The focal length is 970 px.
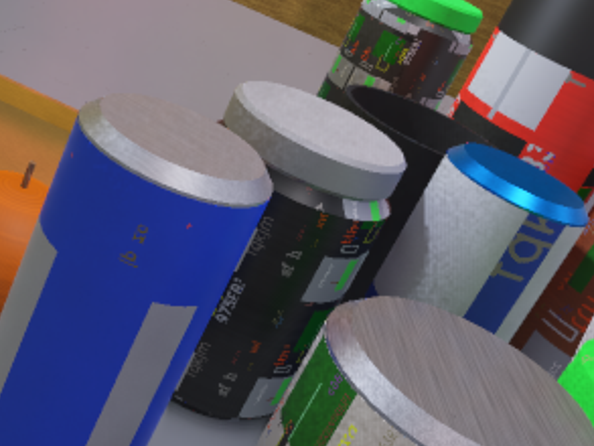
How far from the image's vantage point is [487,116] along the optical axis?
537 millimetres

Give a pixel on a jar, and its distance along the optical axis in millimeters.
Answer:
(290,246), 349 millimeters

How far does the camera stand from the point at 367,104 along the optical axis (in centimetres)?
51.8

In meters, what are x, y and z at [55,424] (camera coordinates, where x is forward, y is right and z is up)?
(0.245, -0.062, -0.053)

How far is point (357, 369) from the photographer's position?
20.7 cm

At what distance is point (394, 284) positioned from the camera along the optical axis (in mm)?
366

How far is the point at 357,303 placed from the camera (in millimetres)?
231

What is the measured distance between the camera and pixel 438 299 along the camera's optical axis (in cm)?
35.5

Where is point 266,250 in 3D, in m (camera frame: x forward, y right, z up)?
(0.349, -0.011, -0.010)

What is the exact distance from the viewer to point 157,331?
23.8cm

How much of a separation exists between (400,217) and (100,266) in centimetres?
25.7

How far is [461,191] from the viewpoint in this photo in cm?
34.9
